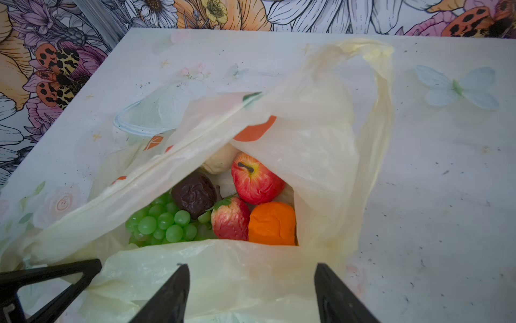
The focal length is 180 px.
Looking down the gripper's axis, how far ahead of the tips is the fake fruits at (230, 218)? No need to be exact.
10 cm
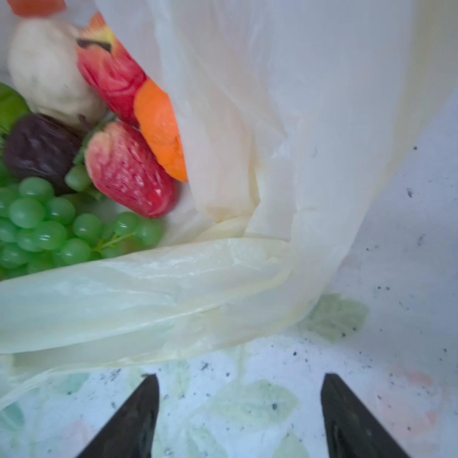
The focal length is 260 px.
Looking down the gripper's axis, how far ahead of the tips is the grapes? No need to be exact.
10 cm
